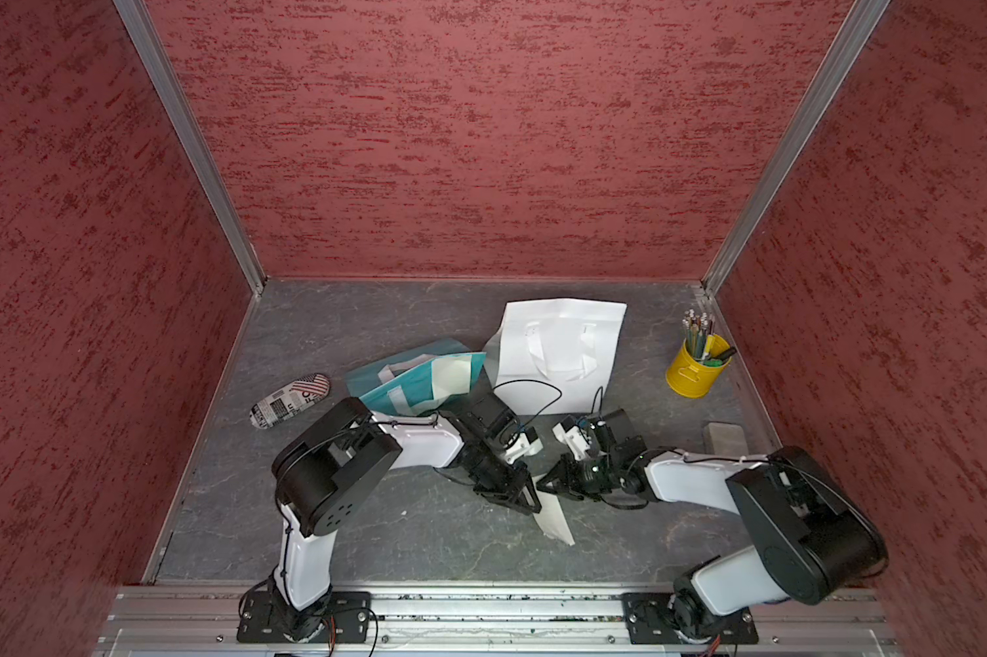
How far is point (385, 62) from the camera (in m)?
0.843
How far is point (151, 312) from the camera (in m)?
0.850
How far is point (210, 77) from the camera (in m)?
0.872
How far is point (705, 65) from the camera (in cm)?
85.1
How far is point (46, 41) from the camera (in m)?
0.635
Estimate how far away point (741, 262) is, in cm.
116.5
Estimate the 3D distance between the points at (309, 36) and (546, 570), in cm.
100.0
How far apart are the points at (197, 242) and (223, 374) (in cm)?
30.8
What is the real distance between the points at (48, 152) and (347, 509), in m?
0.622
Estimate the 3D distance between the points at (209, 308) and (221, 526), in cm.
46.3
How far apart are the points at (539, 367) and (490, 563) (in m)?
0.356
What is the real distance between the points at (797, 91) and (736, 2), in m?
0.234
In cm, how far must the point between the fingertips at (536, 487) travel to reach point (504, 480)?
12.5
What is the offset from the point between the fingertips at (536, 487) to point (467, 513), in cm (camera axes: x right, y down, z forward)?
-13.1, 4.0, -2.3
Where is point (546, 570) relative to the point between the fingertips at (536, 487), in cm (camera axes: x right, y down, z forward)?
0.4, 11.4, -8.4
